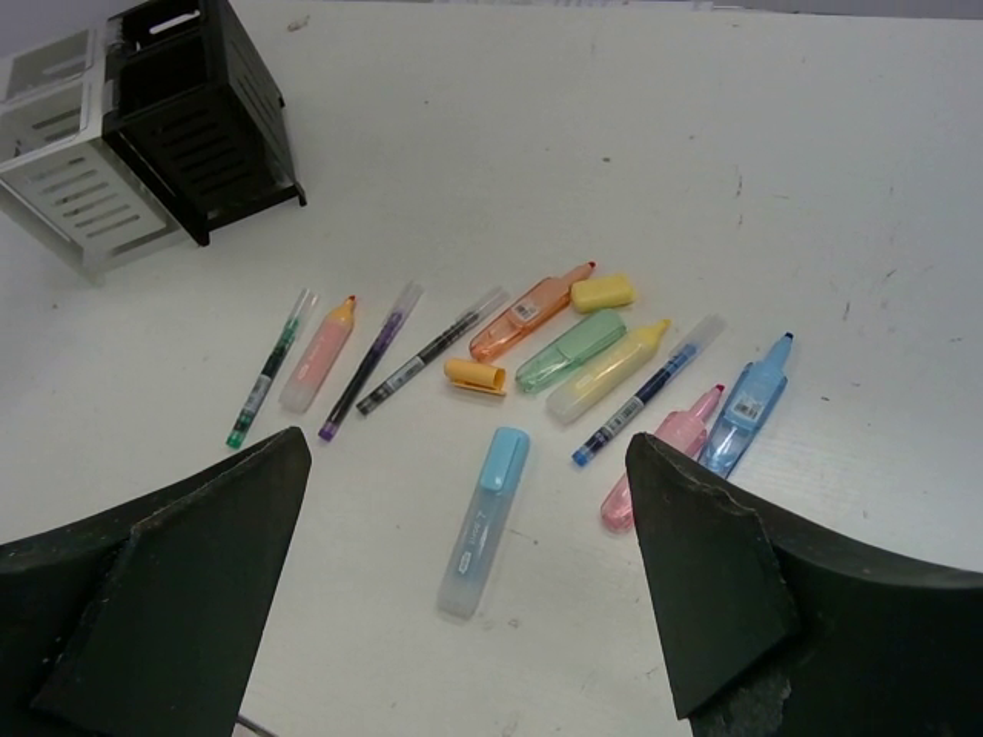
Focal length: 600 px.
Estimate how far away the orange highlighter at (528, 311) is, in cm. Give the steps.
Actual span: about 11.7 cm
Edges: (471, 354), (594, 262)
Apparent span = sqrt((594 - 471)^2 + (354 - 262)^2) = 154 px
Depth = focal length * actual span / apparent span = 600 * 11.7 / 154 = 45.6 cm
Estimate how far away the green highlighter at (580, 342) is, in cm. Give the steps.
Actual span: about 8.3 cm
Edges: (519, 384), (619, 317)
Apparent span = sqrt((619 - 519)^2 + (384 - 317)^2) = 120 px
Depth = focal length * actual span / apparent span = 600 * 8.3 / 120 = 41.5 cm
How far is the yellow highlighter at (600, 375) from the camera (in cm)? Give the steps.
Actual span: about 10.5 cm
Edges: (553, 414), (669, 320)
Apparent span = sqrt((669 - 553)^2 + (414 - 320)^2) = 149 px
Depth = focal length * actual span / apparent span = 600 * 10.5 / 149 = 42.3 cm
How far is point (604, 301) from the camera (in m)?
0.429
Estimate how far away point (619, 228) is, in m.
0.473
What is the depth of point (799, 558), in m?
0.074
